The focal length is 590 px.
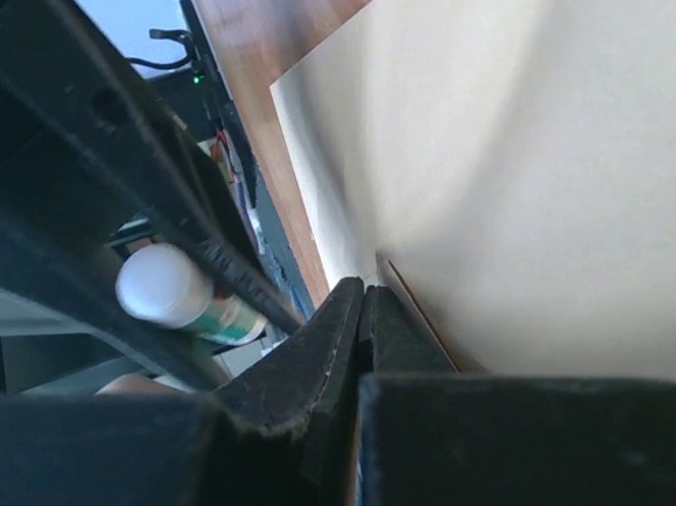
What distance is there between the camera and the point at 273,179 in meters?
0.348

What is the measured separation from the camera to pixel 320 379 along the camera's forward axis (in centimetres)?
8.7

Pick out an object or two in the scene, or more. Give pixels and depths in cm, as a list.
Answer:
- glue stick [172,291]: 14.4 cm

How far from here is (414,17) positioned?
0.268ft

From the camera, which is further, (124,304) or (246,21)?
(246,21)

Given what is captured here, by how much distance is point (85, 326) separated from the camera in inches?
5.81

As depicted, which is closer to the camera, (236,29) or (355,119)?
(355,119)

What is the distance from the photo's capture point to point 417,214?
0.360 ft

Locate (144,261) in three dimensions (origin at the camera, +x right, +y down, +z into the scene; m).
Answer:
(-0.046, 0.002, 0.144)

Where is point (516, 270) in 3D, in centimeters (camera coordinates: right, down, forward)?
(2.5, 0.2, 8.1)

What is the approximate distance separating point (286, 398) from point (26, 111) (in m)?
0.116

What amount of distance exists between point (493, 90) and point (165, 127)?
0.406 feet

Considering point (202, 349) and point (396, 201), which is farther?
point (202, 349)

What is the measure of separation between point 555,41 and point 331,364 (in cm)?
5.9

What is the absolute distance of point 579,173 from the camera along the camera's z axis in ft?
0.192

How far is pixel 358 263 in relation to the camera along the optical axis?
17.3cm

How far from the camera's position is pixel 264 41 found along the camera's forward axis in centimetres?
21.6

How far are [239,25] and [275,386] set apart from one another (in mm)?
224
